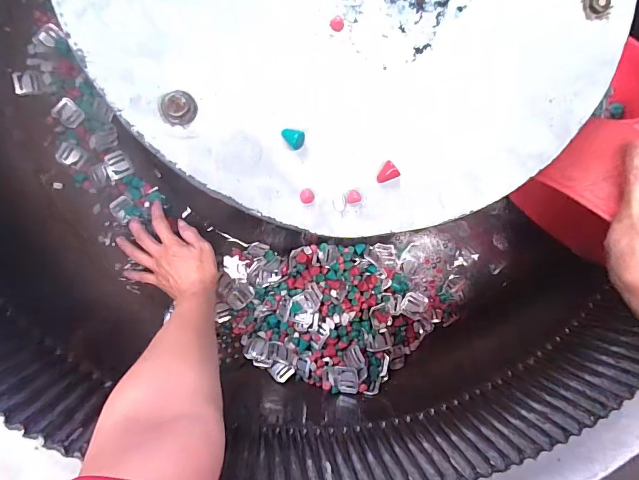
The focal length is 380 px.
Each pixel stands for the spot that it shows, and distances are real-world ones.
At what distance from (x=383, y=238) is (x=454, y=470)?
295 mm

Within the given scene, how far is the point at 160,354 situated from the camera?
12.01 inches

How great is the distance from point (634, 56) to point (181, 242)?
656 millimetres

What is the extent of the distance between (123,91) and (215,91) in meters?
0.060

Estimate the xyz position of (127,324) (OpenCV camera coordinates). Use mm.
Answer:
(-239, 106, 468)

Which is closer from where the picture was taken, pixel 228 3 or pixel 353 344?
pixel 228 3

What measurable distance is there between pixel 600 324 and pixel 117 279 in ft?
1.965

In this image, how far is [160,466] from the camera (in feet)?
0.670

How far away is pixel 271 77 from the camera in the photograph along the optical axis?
27.1 centimetres

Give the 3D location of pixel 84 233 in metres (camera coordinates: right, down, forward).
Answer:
(-0.314, -0.008, 0.502)

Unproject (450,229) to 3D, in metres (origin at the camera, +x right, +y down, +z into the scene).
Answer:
(0.199, -0.016, 0.571)

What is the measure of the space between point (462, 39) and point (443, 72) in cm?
3.0

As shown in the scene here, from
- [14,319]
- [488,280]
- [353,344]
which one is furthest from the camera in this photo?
[488,280]

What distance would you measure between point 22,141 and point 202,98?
38.7 centimetres

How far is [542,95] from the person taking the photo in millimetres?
302

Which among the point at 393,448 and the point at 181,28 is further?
the point at 393,448

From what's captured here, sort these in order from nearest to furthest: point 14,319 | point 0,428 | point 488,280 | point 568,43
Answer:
1. point 0,428
2. point 568,43
3. point 14,319
4. point 488,280

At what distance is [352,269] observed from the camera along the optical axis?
1.709ft

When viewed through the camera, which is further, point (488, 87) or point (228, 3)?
point (488, 87)

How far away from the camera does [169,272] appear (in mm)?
468

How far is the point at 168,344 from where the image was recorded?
0.318 m

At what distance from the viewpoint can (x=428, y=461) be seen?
0.344 m

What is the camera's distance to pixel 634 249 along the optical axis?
0.332 meters
